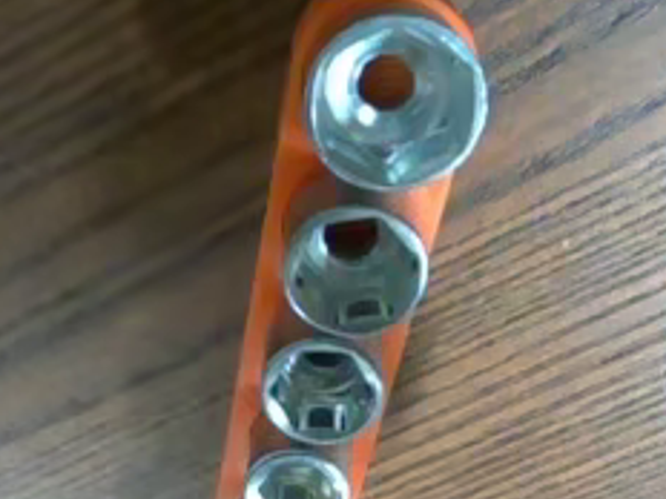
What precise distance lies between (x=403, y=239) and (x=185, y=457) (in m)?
0.051

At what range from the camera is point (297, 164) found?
92mm

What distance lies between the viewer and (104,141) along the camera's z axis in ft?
0.342

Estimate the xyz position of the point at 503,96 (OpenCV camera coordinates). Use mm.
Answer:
(18, -17, 103)

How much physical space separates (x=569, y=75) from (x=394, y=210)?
28 millimetres

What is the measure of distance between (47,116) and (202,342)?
0.033 meters

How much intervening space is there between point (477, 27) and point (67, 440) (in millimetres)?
73

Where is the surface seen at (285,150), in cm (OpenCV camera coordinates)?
(-0.5, -1.0, 9.2)

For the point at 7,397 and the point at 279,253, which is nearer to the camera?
the point at 279,253

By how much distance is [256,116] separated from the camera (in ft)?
0.339

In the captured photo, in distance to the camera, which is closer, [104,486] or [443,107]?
[443,107]

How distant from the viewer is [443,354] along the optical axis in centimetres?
11.6

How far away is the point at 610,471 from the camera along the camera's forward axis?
0.405 ft

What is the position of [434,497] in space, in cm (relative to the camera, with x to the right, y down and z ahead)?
(1.4, 3.4, 12.5)

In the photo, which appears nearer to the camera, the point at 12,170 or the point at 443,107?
the point at 443,107

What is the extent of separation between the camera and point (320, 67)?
0.083 metres

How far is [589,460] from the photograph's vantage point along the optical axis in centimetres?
12.3

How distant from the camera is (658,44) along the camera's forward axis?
0.331ft

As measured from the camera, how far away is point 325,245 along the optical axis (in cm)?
9.2

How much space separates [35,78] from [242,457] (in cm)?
4.8
